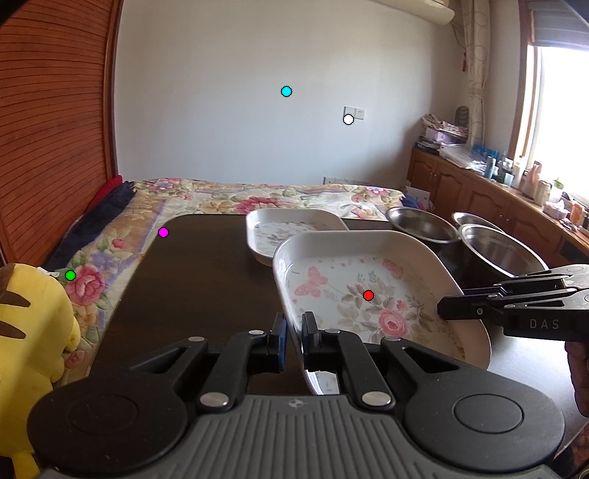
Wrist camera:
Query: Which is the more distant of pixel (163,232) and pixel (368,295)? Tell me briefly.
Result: The more distant is pixel (163,232).
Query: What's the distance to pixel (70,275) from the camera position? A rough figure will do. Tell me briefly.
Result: Roughly 18 in.
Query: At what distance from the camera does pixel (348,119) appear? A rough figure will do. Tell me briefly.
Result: 69 in or so.
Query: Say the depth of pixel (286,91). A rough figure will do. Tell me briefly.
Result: Roughly 62 in from the viewpoint.
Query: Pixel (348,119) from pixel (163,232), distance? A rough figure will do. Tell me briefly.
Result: Somewhere around 69 in.
